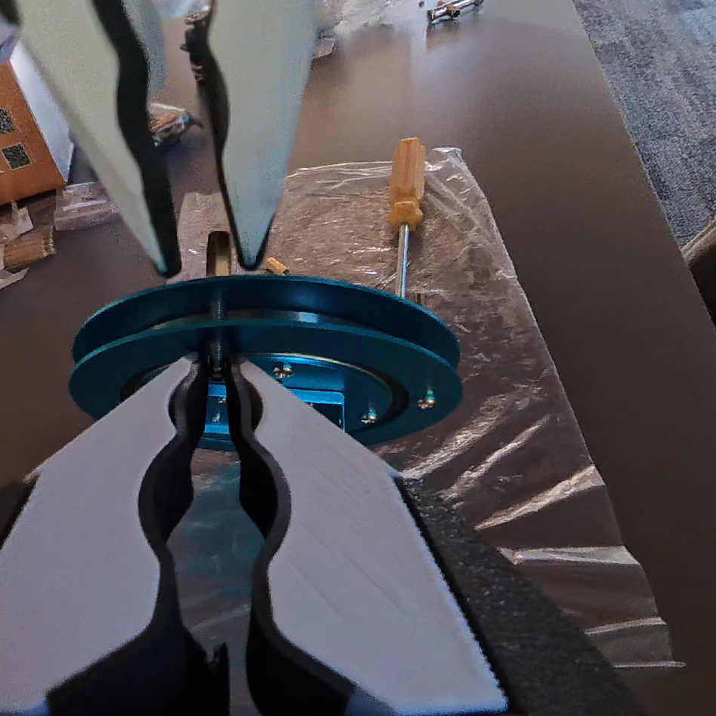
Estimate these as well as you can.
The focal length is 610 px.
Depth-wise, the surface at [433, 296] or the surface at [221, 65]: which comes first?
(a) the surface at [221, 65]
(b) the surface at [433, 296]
(a)
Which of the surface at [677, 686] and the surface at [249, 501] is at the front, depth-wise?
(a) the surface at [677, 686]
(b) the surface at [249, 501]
(b)
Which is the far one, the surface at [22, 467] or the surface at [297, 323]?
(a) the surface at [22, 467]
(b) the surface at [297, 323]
(a)
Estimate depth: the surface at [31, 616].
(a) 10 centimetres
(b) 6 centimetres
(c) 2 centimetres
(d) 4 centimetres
(b)
